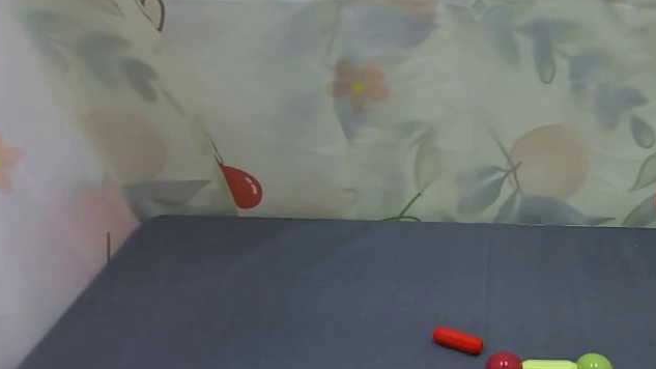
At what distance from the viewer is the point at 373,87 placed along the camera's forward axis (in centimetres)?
62.5

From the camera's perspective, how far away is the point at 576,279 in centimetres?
55.6

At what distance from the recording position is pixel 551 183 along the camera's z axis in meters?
0.630

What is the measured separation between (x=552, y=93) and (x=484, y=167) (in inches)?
5.42

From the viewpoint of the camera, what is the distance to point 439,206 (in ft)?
2.306

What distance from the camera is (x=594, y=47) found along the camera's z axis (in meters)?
0.514

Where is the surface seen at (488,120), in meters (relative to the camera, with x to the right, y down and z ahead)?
(0.192, -0.087, 0.602)

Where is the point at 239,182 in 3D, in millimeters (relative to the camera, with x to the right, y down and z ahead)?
(-114, -2, 740)

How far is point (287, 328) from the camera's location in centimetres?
57.6

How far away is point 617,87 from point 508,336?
32.6 centimetres

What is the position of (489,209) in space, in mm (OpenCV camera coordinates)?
(221, 37, 686)

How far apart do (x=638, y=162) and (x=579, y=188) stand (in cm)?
8.3

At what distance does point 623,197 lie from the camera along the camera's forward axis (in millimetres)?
593

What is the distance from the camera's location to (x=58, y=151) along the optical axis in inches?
25.95

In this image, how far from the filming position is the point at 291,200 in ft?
2.456
